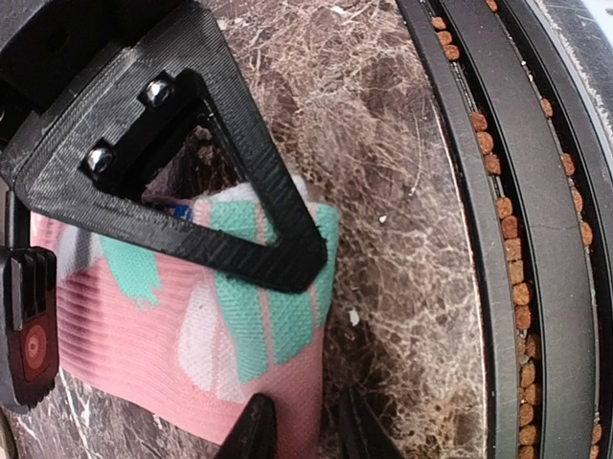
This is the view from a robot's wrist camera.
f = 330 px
distance camera point (x=447, y=351) 9.2 cm.
Which one is more distant from the lens: point (x=561, y=113) or point (x=291, y=71)? Point (x=291, y=71).
I'd like the distance from the camera to point (x=483, y=393). 8.5 cm.
From this vantage point, how far off is point (x=319, y=419)? 9.3 cm.
